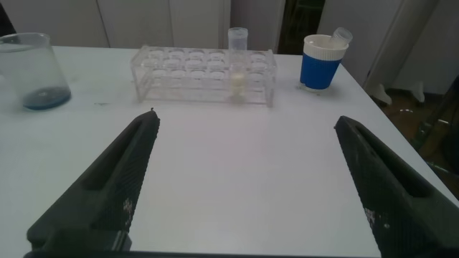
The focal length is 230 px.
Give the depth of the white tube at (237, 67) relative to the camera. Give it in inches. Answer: Maybe 15.2 in.
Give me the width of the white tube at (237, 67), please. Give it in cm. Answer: Around 3.1 cm, I'd say.
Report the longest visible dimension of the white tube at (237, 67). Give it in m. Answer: 0.124 m or so.
